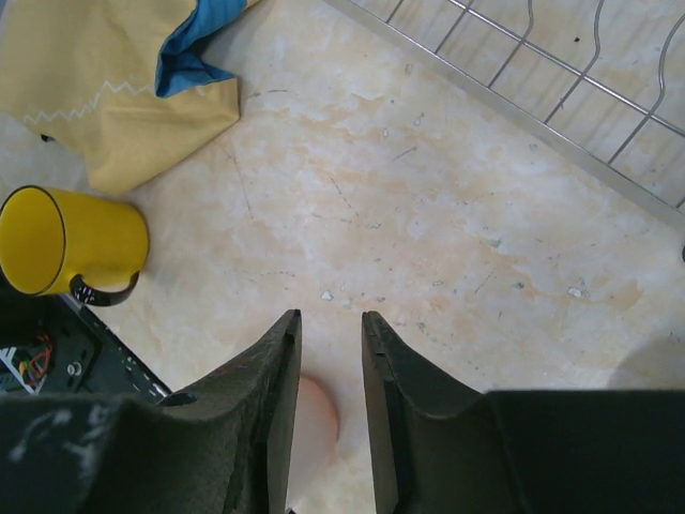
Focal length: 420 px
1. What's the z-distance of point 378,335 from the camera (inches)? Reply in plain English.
Looks like 4.5 inches.
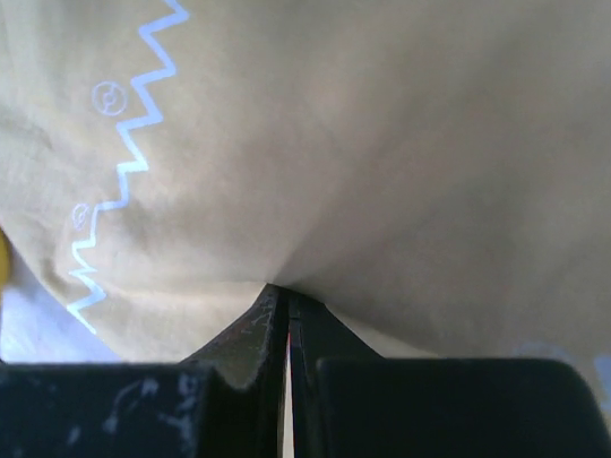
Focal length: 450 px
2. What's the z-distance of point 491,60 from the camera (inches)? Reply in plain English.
Looks like 3.4 inches.
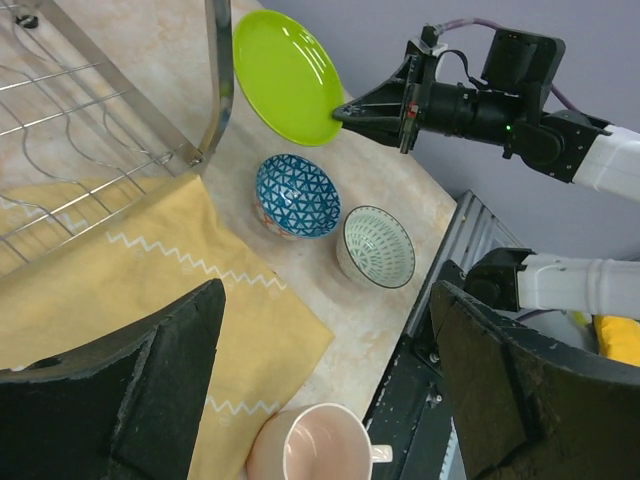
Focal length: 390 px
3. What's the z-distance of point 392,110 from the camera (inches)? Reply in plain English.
Looks like 17.6 inches.
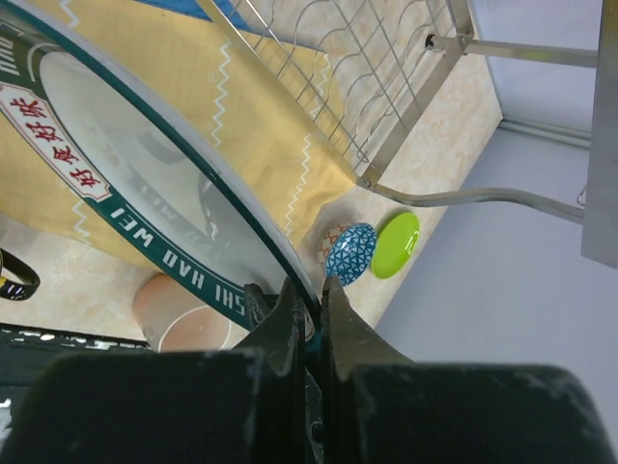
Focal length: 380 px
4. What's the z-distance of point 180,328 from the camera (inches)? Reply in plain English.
Looks like 18.6 inches.
